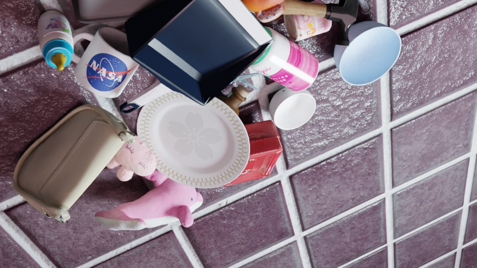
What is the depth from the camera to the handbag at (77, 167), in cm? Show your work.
Opposite edges: (106, 110), (30, 205)
Actual size across the line of sight ≈ 22.9 cm
Apparent size = √((106 - 30)² + (205 - 110)²) = 122 px
Focal length ≈ 510 px
Depth = focal length · actual size / apparent size = 510 · 22.9 / 122 = 95.7 cm
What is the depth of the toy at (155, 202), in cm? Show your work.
Opposite edges: (97, 212), (199, 207)
Actual size across the line of sight ≈ 22.7 cm
Apparent size = √((199 - 97)² + (212 - 207)²) = 102 px
Depth = focal length · actual size / apparent size = 510 · 22.7 / 102 = 113.5 cm
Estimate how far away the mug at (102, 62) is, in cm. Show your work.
Opposite edges: (106, 26), (106, 97)
Actual size across the line of sight ≈ 12.5 cm
Apparent size = 97 - 26 = 71 px
Depth = focal length · actual size / apparent size = 510 · 12.5 / 71 = 89.8 cm
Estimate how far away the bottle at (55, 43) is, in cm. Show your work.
Opposite edges: (52, 9), (59, 70)
Actual size across the line of sight ≈ 9.7 cm
Apparent size = √((59 - 52)² + (70 - 9)²) = 61 px
Depth = focal length · actual size / apparent size = 510 · 9.7 / 61 = 81.1 cm
